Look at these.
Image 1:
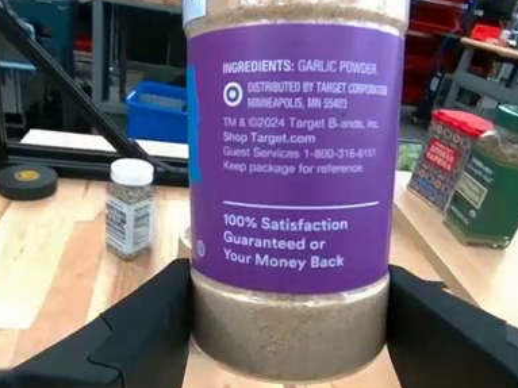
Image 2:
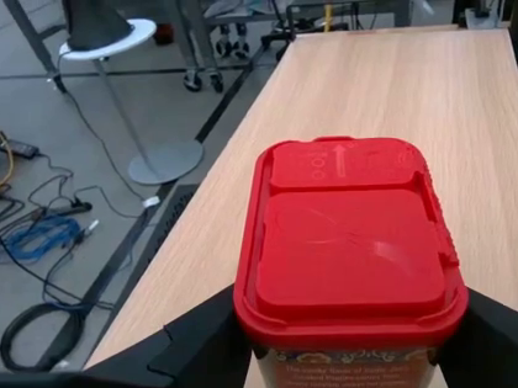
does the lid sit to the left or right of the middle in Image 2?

right

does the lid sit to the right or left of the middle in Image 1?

left

